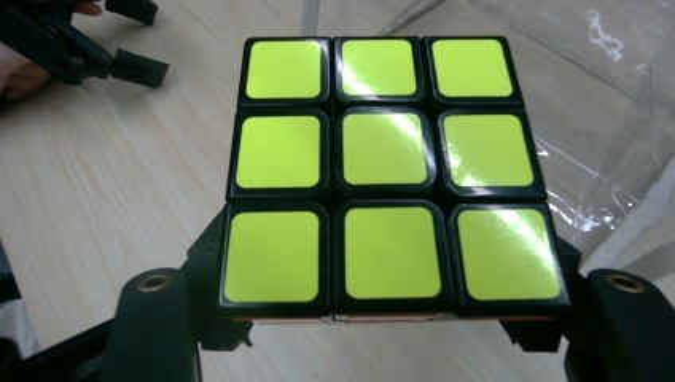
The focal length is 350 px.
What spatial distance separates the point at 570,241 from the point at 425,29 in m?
0.22

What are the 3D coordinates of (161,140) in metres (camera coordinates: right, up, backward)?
(-0.141, 0.040, -0.278)

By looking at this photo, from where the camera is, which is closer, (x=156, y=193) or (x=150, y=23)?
(x=156, y=193)

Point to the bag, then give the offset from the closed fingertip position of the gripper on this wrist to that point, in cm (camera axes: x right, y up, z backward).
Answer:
(605, 96), offset (20.9, 8.3, -16.6)

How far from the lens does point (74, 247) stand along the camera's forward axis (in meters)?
0.24

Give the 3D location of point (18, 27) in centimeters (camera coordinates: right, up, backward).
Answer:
(-21.2, 10.8, -22.9)

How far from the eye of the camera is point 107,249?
0.781 ft

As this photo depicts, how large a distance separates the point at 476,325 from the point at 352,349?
0.08 meters

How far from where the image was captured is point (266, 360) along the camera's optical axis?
0.665 feet

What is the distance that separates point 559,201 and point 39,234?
1.208 ft

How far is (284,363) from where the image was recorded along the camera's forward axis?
201 millimetres

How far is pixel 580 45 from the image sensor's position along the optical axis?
30.5cm

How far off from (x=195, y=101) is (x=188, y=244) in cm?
13.0

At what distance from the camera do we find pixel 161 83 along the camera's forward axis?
12.06 inches

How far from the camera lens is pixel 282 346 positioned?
0.21 meters

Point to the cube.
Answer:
(382, 174)

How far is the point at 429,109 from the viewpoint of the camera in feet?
0.27

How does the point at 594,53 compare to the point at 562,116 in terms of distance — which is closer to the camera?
the point at 562,116

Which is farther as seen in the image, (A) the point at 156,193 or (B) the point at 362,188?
(A) the point at 156,193
